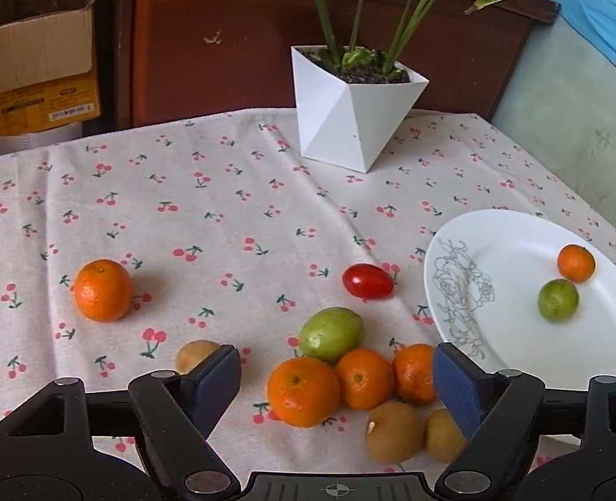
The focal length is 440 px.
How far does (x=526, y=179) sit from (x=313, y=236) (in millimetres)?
258

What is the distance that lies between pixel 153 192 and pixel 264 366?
152mm

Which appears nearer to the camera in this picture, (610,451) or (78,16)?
(610,451)

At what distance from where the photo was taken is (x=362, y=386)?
0.196 m

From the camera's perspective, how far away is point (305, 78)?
33.2 cm

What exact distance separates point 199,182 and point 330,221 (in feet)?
0.328

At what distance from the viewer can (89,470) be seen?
0.200 feet

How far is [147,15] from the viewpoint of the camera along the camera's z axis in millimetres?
283

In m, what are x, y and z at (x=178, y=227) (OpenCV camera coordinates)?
(-0.083, -0.014, 0.276)

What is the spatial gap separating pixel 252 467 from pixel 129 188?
206 mm

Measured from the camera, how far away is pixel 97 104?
17.63 inches

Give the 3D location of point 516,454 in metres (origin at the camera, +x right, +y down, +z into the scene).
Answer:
(0.036, 0.036, 0.066)

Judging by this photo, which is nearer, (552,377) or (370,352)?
(370,352)

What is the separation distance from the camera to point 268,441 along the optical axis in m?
0.188

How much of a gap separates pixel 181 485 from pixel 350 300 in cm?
20.6

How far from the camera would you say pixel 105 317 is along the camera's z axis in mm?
205

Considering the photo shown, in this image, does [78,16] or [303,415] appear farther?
[78,16]

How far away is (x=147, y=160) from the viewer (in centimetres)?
32.1

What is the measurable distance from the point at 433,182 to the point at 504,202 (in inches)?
2.75

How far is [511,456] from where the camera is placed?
0.065 meters

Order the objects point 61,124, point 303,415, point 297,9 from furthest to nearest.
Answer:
point 61,124
point 297,9
point 303,415

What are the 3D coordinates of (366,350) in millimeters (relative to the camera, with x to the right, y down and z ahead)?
(28, 48, 207)

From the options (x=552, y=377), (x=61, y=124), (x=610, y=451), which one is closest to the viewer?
(x=610, y=451)
